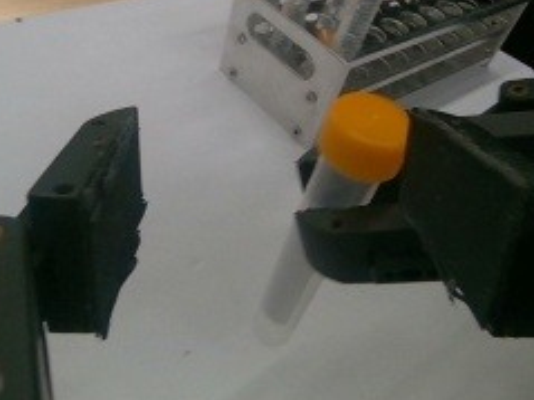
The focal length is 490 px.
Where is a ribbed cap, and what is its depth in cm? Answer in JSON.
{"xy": [363, 137], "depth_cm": 11.1}
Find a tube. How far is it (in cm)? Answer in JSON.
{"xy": [342, 182], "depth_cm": 12.4}
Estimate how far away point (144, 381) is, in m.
0.20
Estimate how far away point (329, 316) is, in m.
0.24
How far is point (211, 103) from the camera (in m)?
0.34
